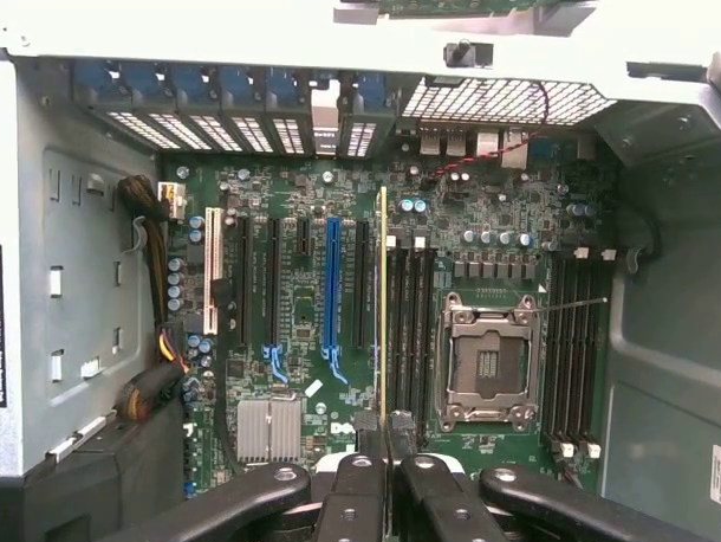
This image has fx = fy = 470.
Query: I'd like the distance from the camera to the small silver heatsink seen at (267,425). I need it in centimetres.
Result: roughly 32.8 centimetres
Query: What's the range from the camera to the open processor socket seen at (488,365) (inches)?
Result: roughly 13.4 inches
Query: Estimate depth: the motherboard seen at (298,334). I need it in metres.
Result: roughly 0.333 metres
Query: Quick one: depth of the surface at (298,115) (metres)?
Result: roughly 0.227 metres
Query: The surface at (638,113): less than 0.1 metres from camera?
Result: no
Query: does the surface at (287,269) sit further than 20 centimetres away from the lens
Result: yes
